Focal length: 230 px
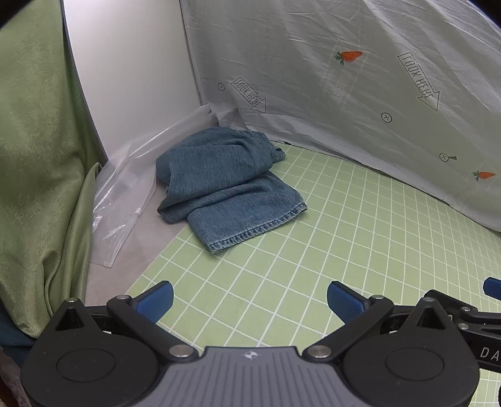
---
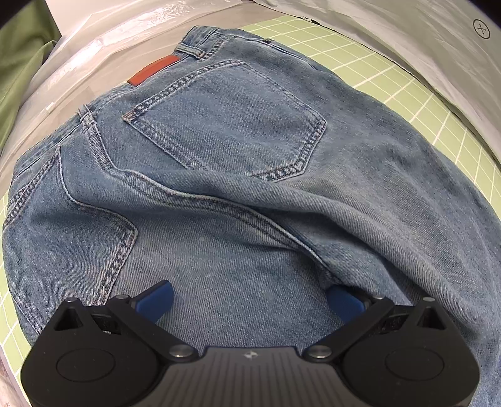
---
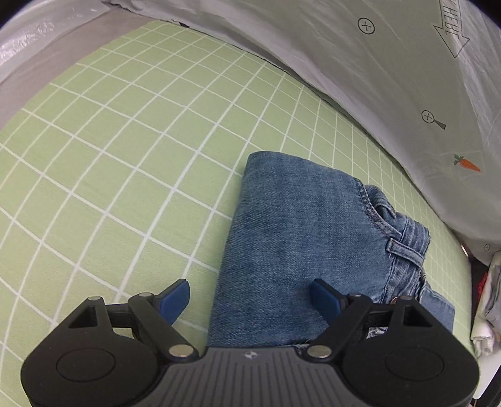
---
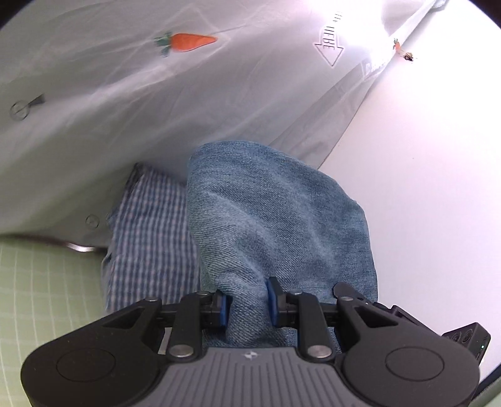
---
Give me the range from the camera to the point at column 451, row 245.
~30.7cm
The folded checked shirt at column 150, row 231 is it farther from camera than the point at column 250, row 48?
yes
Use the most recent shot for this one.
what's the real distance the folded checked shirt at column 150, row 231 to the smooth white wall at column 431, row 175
~51.0cm
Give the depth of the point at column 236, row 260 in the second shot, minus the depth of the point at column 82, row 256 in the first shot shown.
-21.2cm
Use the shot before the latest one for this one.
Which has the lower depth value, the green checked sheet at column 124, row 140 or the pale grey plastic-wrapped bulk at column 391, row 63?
the green checked sheet
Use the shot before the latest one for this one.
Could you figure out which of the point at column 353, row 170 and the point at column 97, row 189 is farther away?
the point at column 353, row 170
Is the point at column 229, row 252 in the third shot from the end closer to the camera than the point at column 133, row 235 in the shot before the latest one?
yes
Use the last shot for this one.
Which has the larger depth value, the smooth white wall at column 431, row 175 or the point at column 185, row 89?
the smooth white wall at column 431, row 175
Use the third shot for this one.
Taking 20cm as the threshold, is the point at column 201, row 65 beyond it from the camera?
yes
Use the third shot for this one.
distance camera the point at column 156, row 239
~16.7cm
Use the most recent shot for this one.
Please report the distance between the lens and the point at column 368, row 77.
~40.7cm
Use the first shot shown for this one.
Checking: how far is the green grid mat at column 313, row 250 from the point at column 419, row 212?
~33.3cm
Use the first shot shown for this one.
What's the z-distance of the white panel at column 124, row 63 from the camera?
~41.6cm
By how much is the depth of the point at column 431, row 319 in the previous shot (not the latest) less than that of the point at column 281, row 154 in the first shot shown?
51.4cm
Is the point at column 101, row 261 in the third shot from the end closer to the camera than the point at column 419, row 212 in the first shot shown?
yes
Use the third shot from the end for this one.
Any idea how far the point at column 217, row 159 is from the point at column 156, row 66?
~17.7cm
